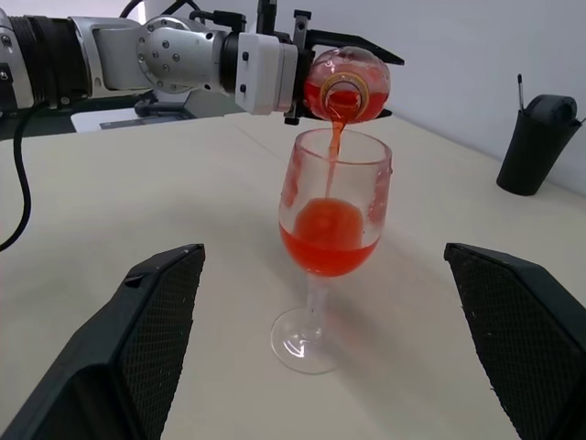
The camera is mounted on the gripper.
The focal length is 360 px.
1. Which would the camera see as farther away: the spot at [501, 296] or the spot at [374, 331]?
The spot at [374, 331].
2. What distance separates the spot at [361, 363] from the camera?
30.1 centimetres.
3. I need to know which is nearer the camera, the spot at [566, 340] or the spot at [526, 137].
The spot at [566, 340].
